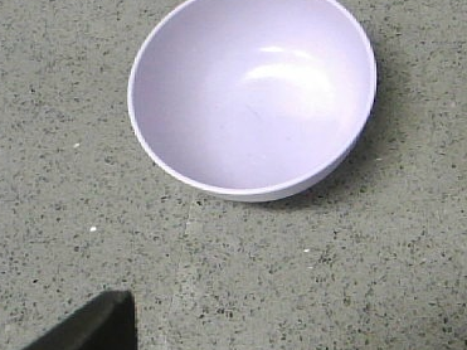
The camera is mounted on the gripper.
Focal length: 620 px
Question: Under 0.1m from my fingertips to the bowl seen at column 252, row 88?
Answer: Nope.

